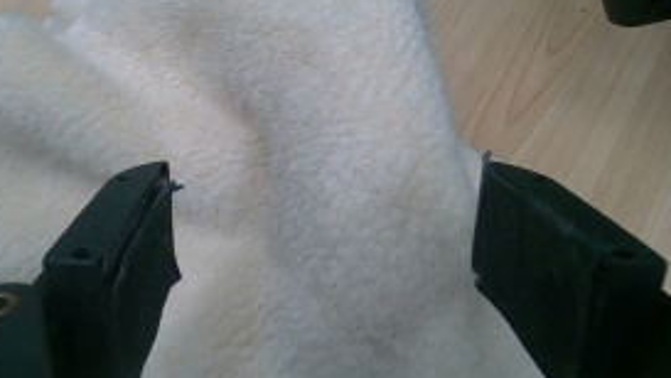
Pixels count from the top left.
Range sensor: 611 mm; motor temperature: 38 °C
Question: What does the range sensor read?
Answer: The range sensor reads 611 mm.

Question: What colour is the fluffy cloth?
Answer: Creamy white

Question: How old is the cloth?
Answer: I can't tell the cloth's age from a photo.

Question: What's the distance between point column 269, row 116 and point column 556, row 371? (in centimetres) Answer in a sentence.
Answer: In the real scene, point column 269, row 116 and point column 556, row 371 are separated by 13 centimeters, point to point.

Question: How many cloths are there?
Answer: There is one cloth.

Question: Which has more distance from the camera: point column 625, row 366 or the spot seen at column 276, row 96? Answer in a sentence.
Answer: As for the spot seen at column 276, row 96 and point column 625, row 366, the farther away is the spot seen at column 276, row 96.

